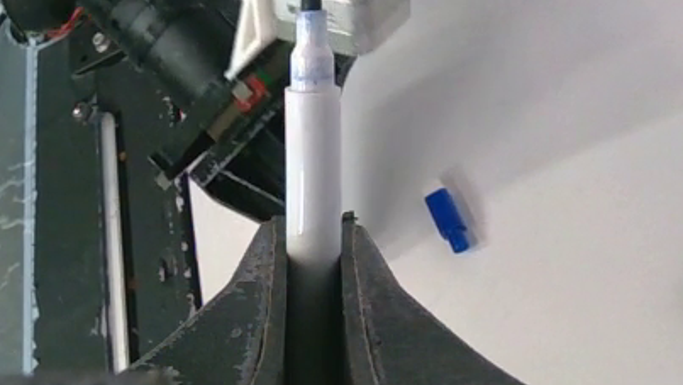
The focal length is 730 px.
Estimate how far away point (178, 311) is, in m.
0.431
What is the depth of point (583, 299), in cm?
33.9
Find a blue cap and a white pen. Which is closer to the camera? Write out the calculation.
Blue cap: at (441, 202), depth ~ 37.5 cm
White pen: at (310, 95), depth ~ 11.4 cm
Depths: 11.4 < 37.5
Closer: white pen
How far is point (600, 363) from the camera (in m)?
0.324
